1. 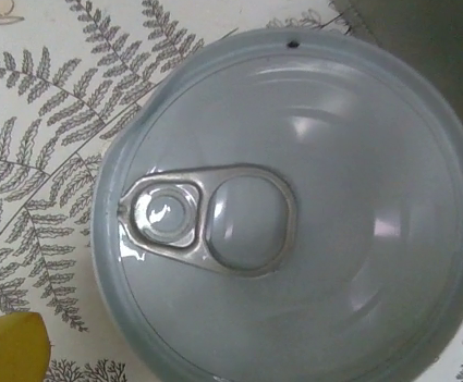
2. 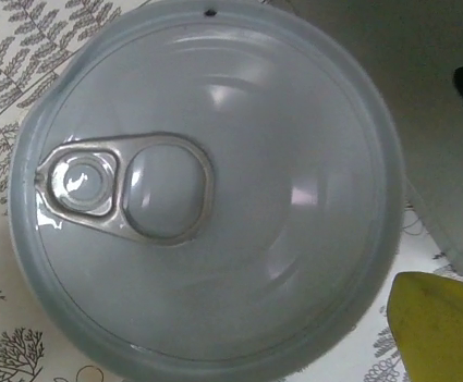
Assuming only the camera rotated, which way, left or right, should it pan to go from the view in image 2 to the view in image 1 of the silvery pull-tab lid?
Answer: Left.
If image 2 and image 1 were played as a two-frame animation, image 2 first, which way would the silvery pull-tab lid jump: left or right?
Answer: Right.
